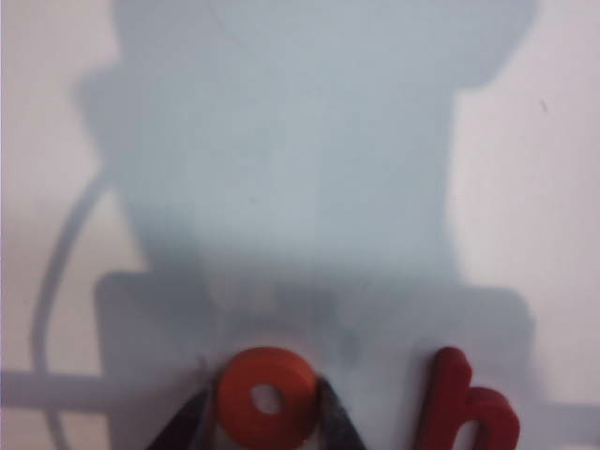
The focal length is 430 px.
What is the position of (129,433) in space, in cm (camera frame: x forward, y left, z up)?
(10.6, 4.4, -5.2)

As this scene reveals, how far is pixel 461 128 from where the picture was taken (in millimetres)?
84

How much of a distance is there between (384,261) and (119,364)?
6.7 centimetres

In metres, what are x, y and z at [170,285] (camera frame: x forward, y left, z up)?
(0.097, 0.031, -0.014)

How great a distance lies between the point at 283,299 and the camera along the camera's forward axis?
0.313 feet

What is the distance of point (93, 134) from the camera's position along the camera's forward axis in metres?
0.090

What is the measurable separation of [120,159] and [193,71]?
0.025 m

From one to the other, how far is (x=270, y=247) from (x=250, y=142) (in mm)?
23

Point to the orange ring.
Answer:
[267,403]

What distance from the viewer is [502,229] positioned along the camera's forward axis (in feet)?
0.289

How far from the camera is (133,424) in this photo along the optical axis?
0.347 ft

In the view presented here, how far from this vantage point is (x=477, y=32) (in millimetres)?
80

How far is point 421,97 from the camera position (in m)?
0.084

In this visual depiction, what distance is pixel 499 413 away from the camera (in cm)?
9.3

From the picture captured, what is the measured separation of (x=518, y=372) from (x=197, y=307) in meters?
0.073
